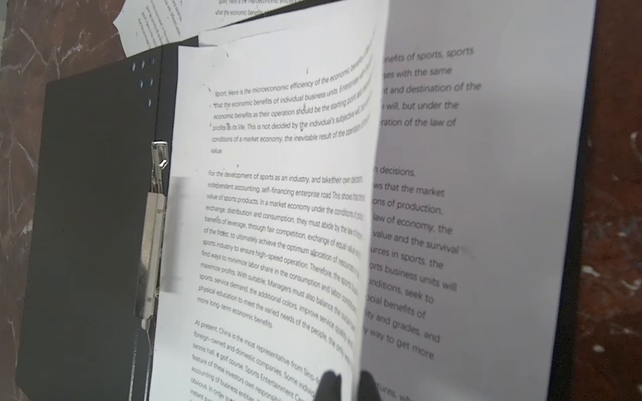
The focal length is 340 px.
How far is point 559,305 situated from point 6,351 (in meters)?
0.565

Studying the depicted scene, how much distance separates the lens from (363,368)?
144 millimetres

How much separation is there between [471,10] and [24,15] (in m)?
0.597

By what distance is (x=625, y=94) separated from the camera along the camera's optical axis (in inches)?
3.84

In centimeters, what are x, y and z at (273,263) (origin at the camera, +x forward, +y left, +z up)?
(17.8, 2.4, -3.0)

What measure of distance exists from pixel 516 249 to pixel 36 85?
0.535 meters

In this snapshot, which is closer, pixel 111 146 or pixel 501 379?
pixel 501 379

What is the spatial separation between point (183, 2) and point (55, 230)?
25.5cm

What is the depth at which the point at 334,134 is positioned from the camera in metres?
0.159

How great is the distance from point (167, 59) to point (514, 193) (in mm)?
243

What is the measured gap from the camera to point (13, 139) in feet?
1.534

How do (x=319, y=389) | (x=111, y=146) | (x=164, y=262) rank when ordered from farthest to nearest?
(x=111, y=146), (x=164, y=262), (x=319, y=389)

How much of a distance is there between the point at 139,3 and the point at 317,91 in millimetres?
212

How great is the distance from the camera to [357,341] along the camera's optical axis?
143 millimetres

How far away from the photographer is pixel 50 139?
37.9 centimetres

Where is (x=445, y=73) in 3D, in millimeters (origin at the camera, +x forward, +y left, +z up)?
(130, -49, 47)

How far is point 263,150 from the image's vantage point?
186 millimetres

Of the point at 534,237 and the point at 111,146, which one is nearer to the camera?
the point at 534,237

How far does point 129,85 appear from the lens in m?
0.284

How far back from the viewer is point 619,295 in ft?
0.316

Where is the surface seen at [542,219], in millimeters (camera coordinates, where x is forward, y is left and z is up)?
(108, -74, -6)

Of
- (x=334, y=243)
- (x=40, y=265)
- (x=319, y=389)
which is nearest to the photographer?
(x=319, y=389)

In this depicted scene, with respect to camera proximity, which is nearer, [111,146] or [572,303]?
[572,303]
